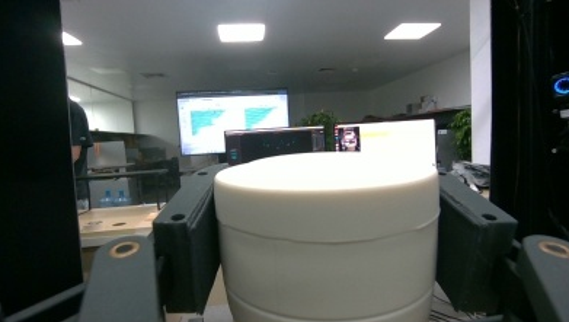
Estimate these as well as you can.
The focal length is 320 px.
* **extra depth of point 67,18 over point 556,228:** 2.433 meters
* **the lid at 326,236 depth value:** 0.060 meters
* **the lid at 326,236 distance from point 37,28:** 1.369 meters
